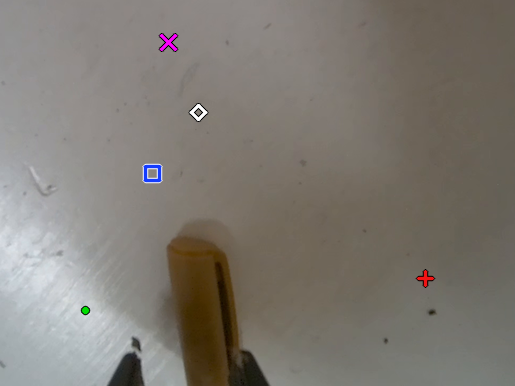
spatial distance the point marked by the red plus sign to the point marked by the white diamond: 8.9 centimeters.
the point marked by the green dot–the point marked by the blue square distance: 4.4 centimeters.
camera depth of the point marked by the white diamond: 9.1 centimeters.
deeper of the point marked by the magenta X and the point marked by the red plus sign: The point marked by the red plus sign.
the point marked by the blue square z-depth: 9.2 centimeters.
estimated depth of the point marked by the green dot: 9.8 centimeters.
